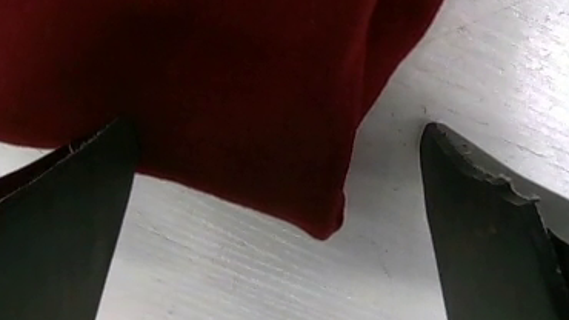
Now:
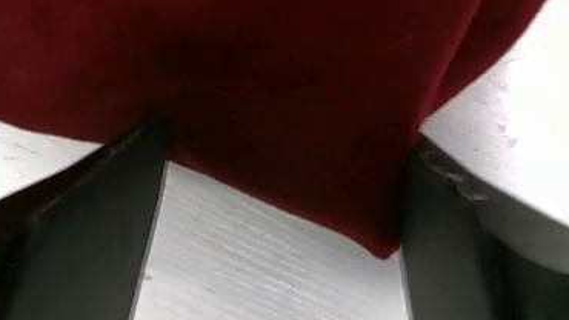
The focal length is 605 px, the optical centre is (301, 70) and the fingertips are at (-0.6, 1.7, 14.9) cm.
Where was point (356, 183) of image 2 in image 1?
[283, 169]
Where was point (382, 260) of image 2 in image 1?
[321, 241]
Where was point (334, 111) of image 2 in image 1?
[255, 100]
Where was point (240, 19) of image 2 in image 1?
[157, 14]
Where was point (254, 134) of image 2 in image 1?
[181, 126]
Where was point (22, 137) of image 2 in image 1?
out of view
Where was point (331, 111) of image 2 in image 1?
[252, 100]
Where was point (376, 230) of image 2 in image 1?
[313, 211]
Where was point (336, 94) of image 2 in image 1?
[254, 83]
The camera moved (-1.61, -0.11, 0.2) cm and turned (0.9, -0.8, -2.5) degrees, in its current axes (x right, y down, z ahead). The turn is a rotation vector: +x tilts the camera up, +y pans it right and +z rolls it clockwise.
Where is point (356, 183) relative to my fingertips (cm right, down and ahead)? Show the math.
Match in image 1: (283, 169)
Lens distortion: small
Without the rotation = (283, 169) rotated by (-0.9, 0.8, 2.5) degrees = (287, 178)
Shift in x = 287 - 356 = -69 px
Pixels from centre = 287 - 301 = -14 px
Depth = (focal length * move right - pixels from centre * move ahead) / shift = (605 * (-1.61) - (-14) * 0.2) / (-69) = (-974.05 - (-2.8)) / (-69) = -971.25 / (-69) = 14.1 cm
Right of the camera = (x - centre x) * depth / focal length = (356 - 301) * 14.1 / 605 = 1.3 cm
Down from the camera = (y - centre y) * depth / focal length = (183 - 70) * 14.1 / 605 = 2.6 cm
From the fingertips = (right, down, depth) - fingertips = (1.3, 2.6, 14.1) - (-0.6, 1.7, 14.9) = (1.9, 0.9, -0.8) cm
Between the fingers? yes
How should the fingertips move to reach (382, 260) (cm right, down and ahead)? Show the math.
Match in image 1: (321, 241)
Lens distortion: small
Without the rotation = (321, 241) rotated by (-0.9, 0.8, 2.5) degrees = (322, 252)
Shift in x = 322 - 382 = -60 px
Pixels from centre = 322 - 301 = 21 px
Depth = (focal length * move right - pixels from centre * move ahead) / shift = (605 * (-1.61) - 21 * 0.2) / (-60) = (-974.05 - 4.2) / (-60) = -978.25 / (-60) = 16.3 cm
Right of the camera = (x - centre x) * depth / focal length = (382 - 301) * 16.3 / 605 = 2.2 cm
Down from the camera = (y - centre y) * depth / focal length = (260 - 70) * 16.3 / 605 = 5.1 cm
From the fingertips = (right, down, depth) - fingertips = (2.2, 5.1, 16.3) - (-0.6, 1.7, 14.9) = (2.8, 3.4, 1.4) cm
Between the fingers? no
